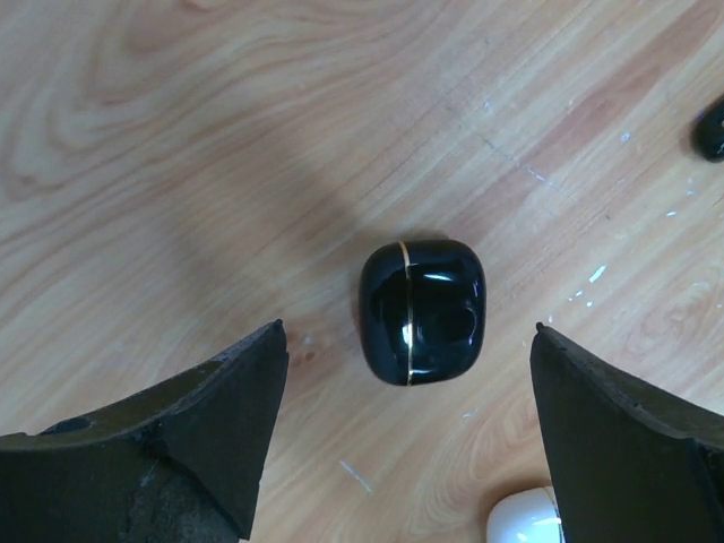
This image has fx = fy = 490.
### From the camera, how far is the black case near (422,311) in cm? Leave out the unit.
15.8

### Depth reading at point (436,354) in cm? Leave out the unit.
16.4

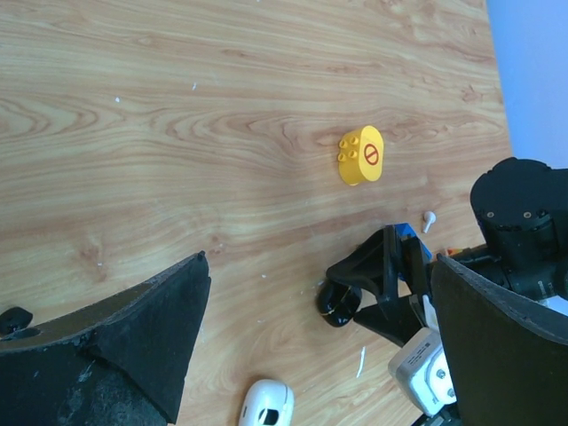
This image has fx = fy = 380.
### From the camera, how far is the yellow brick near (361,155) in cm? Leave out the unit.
40.6

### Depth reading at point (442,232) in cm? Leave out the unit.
54.6

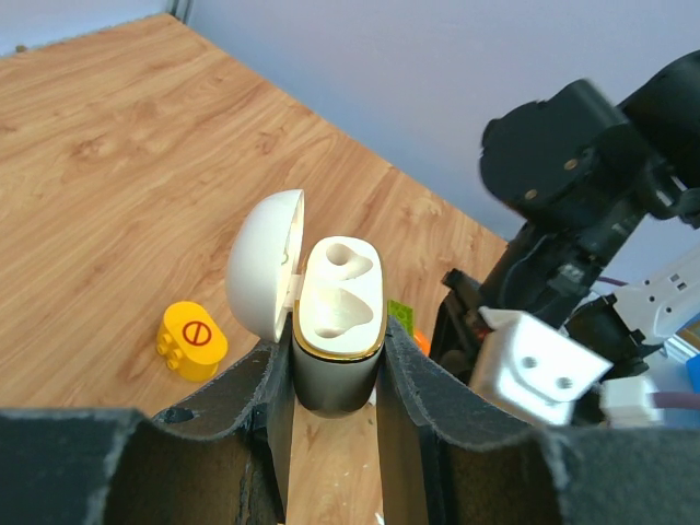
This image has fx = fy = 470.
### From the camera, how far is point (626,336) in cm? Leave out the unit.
50.5

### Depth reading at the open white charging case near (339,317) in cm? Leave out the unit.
11.4

